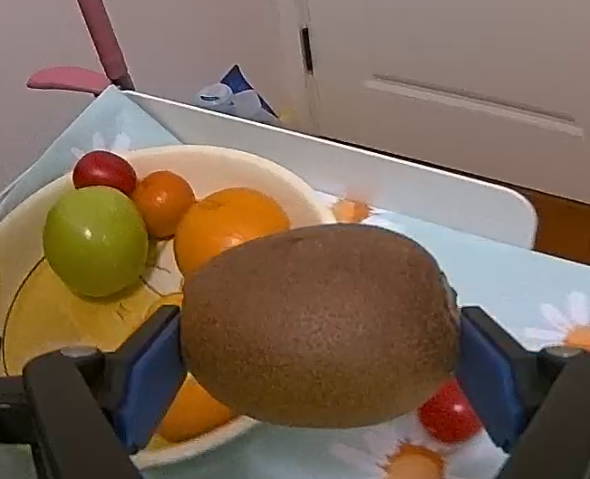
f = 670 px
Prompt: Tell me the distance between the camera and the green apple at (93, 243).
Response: about 32.9 centimetres

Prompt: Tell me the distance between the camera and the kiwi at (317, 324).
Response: about 12.4 centimetres

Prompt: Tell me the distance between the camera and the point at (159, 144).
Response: about 42.6 centimetres

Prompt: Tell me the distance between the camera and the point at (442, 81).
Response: about 137.1 centimetres

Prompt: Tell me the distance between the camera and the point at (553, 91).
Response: about 124.9 centimetres

